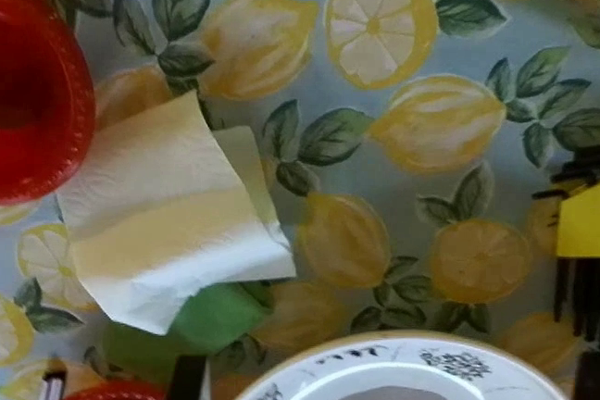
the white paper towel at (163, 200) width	14.5 cm
